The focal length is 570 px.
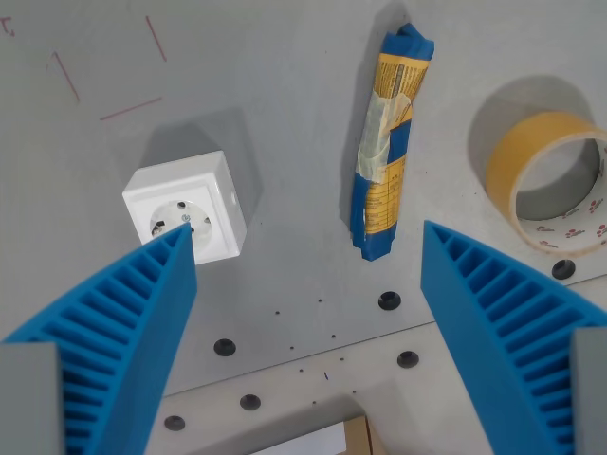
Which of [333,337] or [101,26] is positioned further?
[333,337]

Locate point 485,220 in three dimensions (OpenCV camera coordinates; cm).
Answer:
(13.4, -1.0, 43.1)

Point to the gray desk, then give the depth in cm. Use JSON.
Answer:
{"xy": [285, 114], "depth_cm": 39.2}

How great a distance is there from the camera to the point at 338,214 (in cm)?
42.6

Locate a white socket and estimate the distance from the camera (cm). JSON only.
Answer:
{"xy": [188, 209], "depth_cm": 38.1}

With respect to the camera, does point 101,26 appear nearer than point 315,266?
Yes

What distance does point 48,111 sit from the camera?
1.268 feet

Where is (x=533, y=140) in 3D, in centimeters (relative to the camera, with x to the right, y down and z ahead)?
(14.5, -5.9, 36.9)

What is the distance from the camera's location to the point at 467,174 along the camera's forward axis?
0.414 m

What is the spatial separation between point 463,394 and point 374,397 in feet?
0.256

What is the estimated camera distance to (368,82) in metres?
0.384

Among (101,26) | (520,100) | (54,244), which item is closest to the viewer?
(101,26)

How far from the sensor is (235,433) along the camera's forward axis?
51.6 cm

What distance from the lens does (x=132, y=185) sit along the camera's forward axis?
1.234ft

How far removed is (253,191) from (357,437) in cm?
23.0

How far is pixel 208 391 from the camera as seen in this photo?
0.495 m

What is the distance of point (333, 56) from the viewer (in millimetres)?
376

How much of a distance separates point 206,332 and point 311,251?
0.112m

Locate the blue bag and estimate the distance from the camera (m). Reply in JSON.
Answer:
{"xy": [387, 142], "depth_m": 0.368}

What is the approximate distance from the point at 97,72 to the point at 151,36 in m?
0.044
